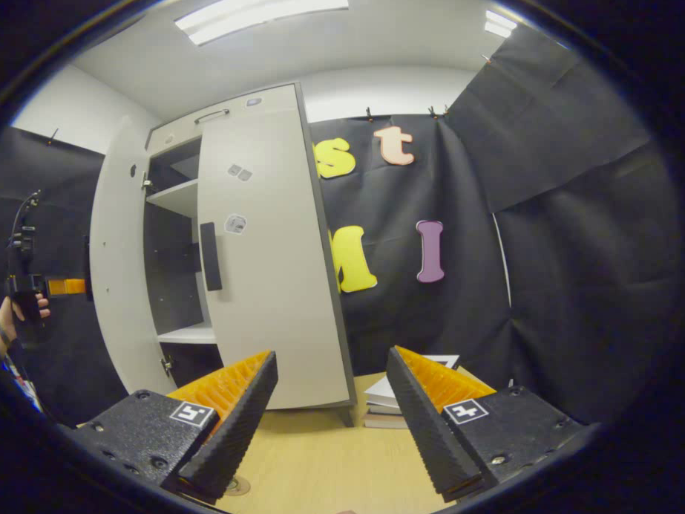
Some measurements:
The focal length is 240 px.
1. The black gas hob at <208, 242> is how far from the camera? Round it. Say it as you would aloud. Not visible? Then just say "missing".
missing
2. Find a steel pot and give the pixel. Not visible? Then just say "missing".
missing
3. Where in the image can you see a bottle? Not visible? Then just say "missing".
missing
